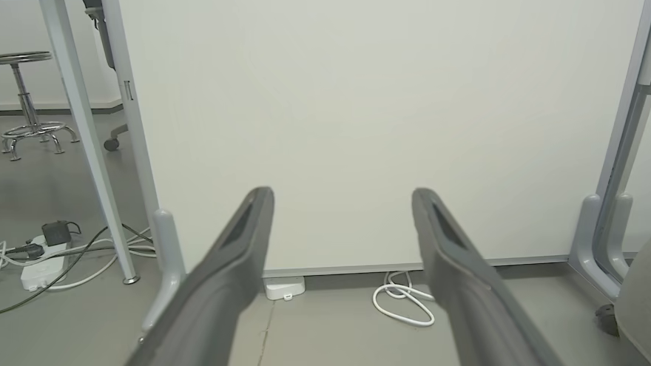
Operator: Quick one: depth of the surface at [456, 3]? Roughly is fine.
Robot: It's roughly 623 mm from the lens.
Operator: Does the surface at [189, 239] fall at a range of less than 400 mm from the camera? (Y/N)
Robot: N
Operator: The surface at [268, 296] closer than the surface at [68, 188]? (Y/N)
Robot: Y
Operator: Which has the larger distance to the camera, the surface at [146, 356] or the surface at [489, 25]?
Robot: The surface at [489, 25] is further.
